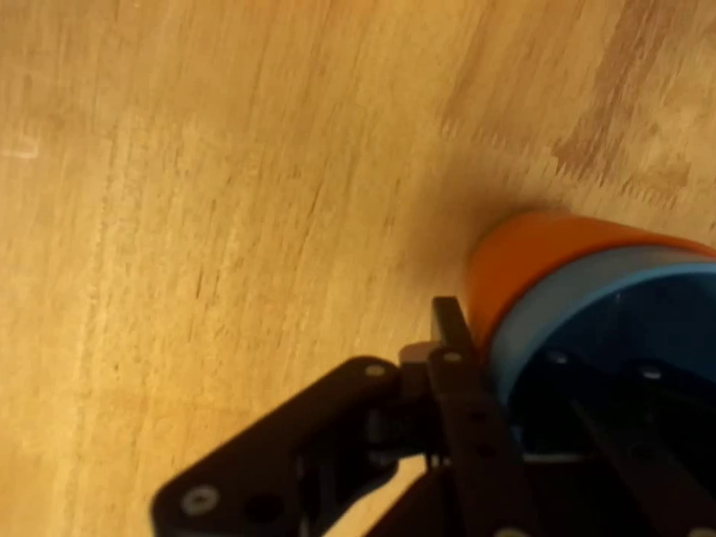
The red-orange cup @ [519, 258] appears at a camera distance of 160 millimeters.
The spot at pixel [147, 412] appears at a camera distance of 224 millimeters.
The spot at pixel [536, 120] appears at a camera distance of 201 millimeters.
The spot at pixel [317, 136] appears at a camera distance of 196 millimeters.
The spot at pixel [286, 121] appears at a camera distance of 194 millimeters.
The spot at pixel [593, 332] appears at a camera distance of 196 millimeters.
